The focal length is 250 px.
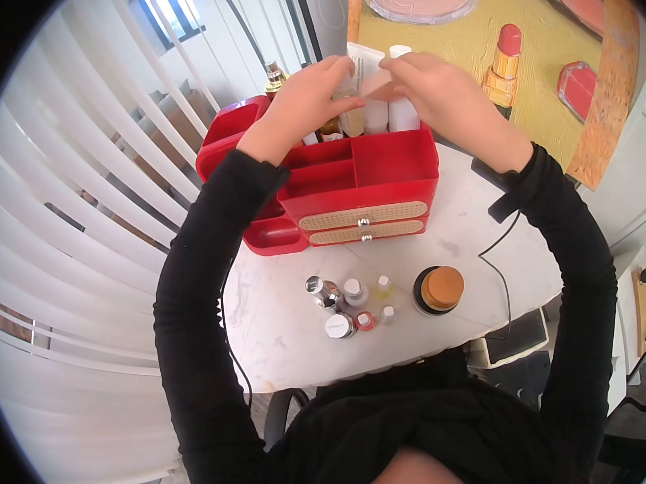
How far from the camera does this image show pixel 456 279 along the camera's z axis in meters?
0.303

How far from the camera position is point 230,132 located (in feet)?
1.086

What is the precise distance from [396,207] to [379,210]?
25 millimetres

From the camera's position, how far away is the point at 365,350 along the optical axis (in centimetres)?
39.6

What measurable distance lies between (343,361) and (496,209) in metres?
0.342

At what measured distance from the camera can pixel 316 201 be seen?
0.352m

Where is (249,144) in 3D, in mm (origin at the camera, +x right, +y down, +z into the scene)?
(-73, -96, 222)

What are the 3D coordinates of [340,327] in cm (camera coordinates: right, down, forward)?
(2.4, 12.5, 34.6)

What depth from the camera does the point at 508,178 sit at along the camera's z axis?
17.4cm

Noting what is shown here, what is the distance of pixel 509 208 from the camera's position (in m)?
0.192

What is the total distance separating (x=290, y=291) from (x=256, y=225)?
156 millimetres

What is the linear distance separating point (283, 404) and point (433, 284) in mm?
434

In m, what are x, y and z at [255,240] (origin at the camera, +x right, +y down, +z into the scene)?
(-0.141, -0.004, 0.508)

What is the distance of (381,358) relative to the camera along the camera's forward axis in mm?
390

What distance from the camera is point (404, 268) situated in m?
0.426

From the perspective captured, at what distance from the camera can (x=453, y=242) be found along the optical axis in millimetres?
426
